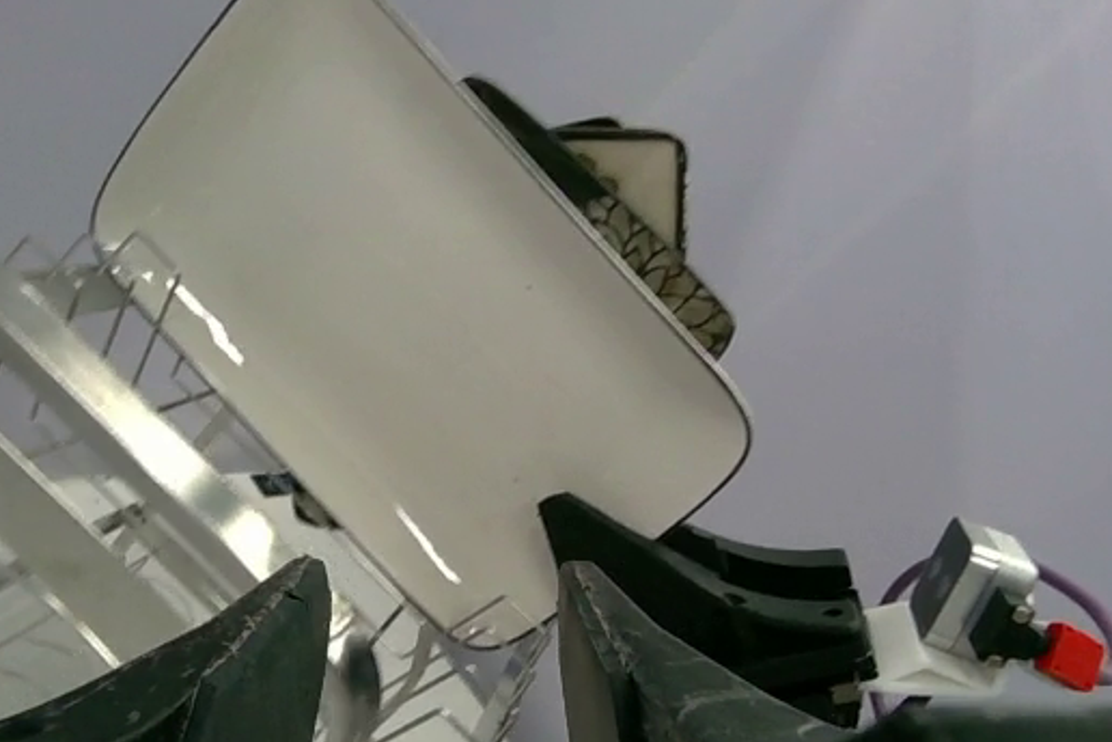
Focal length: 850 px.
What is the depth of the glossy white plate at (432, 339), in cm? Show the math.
True span ≈ 22.6 cm
Edges: (184, 68), (569, 490)
Span in pixels = √((569 − 184)² + (490 − 68)²) = 571 px
Distance = focal length × true span ÷ span in pixels = 850 × 22.6 ÷ 571 = 33.6 cm
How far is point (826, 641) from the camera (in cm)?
29.1
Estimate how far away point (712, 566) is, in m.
0.343
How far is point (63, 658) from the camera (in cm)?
64.6
